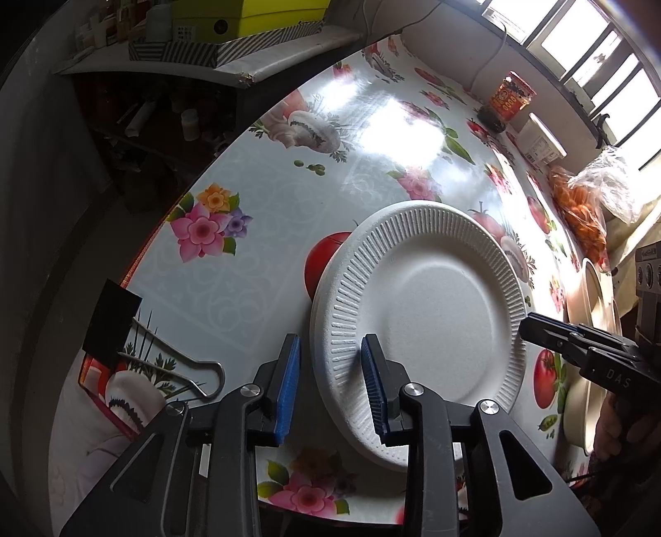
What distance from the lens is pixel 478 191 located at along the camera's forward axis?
0.246m

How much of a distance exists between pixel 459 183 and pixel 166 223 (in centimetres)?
27.8

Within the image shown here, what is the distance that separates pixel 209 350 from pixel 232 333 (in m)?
0.017

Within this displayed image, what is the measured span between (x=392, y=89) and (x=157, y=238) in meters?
0.356

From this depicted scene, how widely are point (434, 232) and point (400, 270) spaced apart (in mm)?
39

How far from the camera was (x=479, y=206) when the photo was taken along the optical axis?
236 mm

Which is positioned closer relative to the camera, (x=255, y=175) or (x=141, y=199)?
(x=255, y=175)

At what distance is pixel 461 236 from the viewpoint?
16.5cm

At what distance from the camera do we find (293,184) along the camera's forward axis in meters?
0.177

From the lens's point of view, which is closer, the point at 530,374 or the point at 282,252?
the point at 282,252

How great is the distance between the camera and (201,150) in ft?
1.605

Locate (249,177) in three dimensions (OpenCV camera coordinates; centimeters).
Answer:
(-5.8, -7.3, 16.8)

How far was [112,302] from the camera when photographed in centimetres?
11.4

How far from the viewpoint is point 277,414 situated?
2.81 inches

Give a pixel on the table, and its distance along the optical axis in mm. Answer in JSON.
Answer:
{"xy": [256, 231], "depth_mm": 157}

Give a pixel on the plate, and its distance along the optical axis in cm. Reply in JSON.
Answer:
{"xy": [429, 326], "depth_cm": 15.1}

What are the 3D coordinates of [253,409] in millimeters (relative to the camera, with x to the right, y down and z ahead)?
(-25, 43, 72)

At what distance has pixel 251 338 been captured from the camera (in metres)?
0.134
